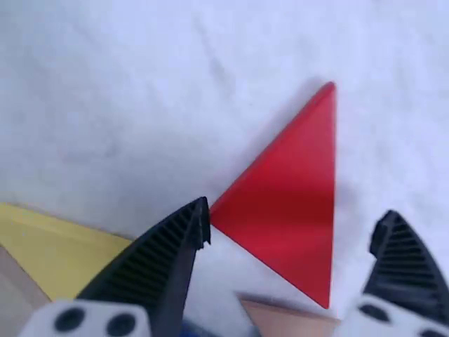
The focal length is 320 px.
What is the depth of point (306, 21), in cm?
10.6
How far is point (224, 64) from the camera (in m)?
0.11
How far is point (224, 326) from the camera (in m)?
0.15
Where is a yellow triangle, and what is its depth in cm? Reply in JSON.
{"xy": [61, 253], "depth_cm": 13.6}
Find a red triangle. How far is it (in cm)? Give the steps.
Pixel: (275, 210)
Opposite edges: (226, 190), (333, 195)
Apparent span = √((333 - 226)² + (195 - 190)²) = 107 px
Real span ≈ 3.9 cm
Distance from the camera = focal length · real span / apparent span = 320 · 3.9 / 107 = 11.7 cm
